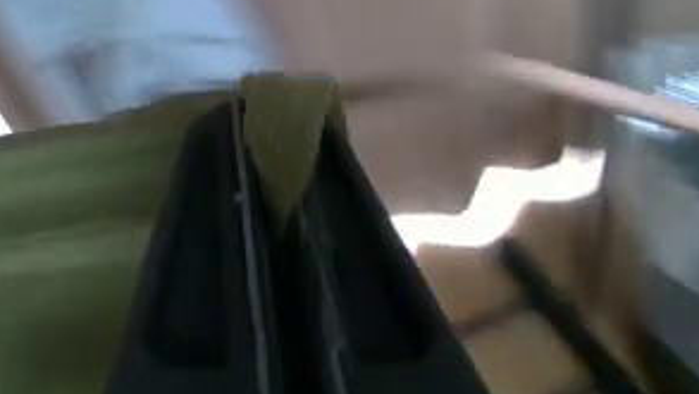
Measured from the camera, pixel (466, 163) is 1.229 meters away.
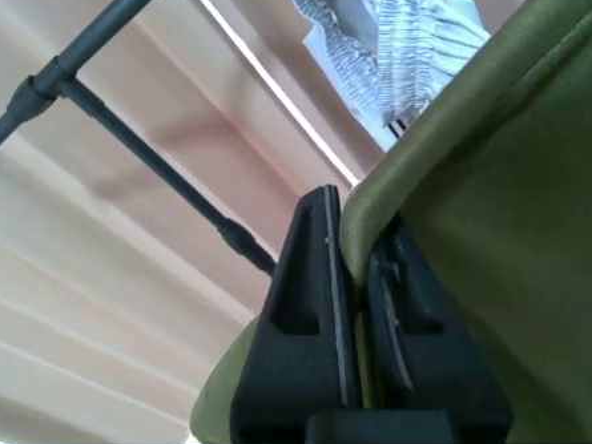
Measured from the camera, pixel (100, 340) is 1.092 meters away.
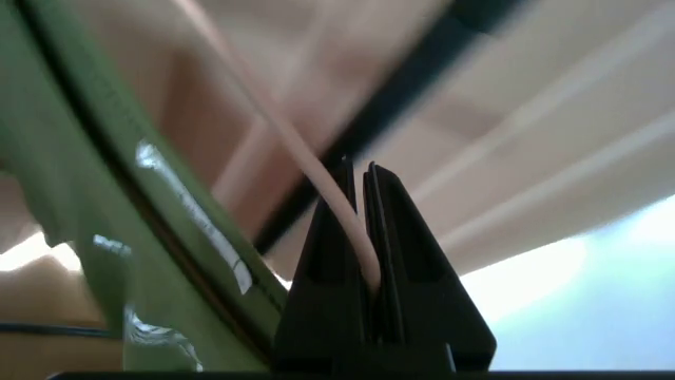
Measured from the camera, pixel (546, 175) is 0.638 meters away.
